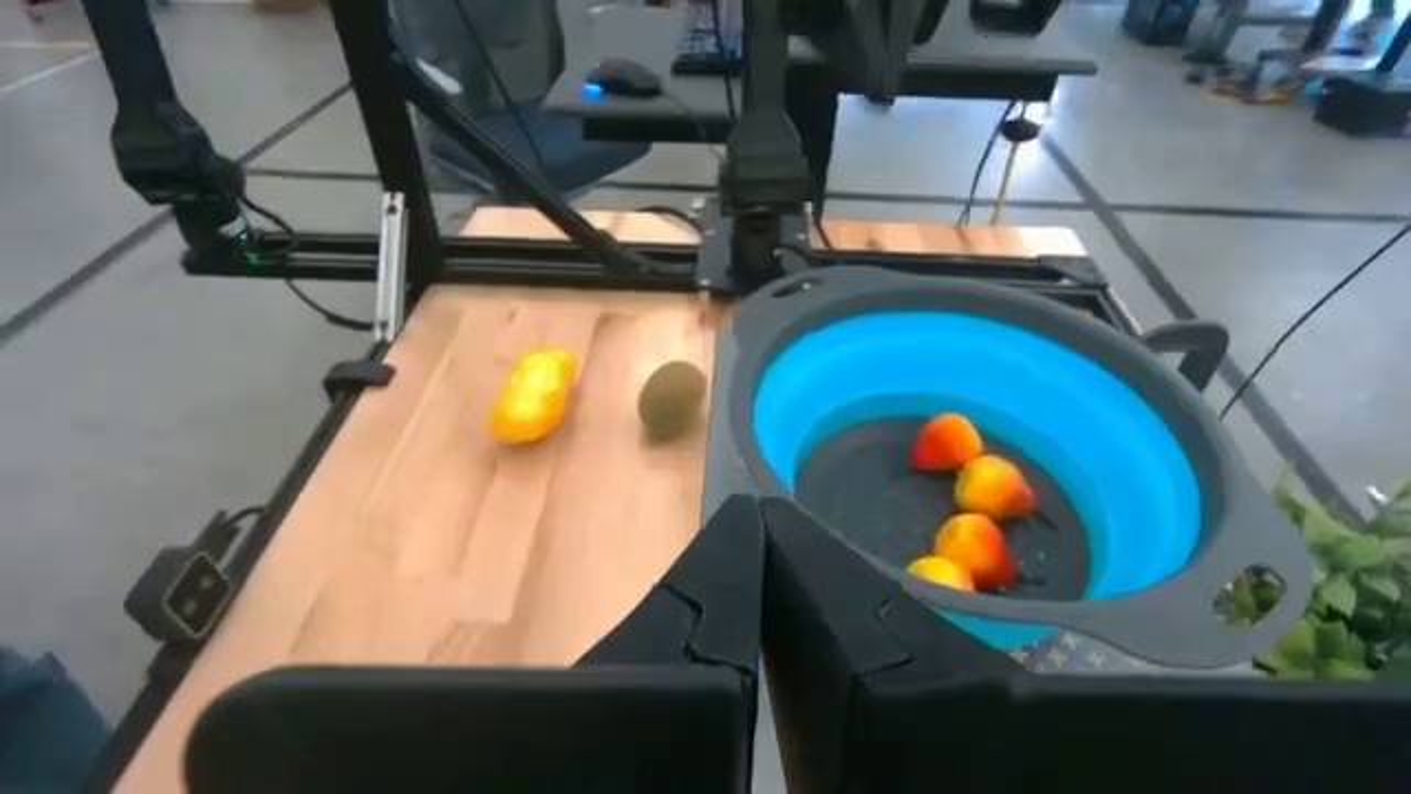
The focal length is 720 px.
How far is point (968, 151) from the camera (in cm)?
323.6
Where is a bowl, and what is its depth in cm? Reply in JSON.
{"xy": [882, 360], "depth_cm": 36.9}
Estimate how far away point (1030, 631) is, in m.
0.229
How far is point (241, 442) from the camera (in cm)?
174.1
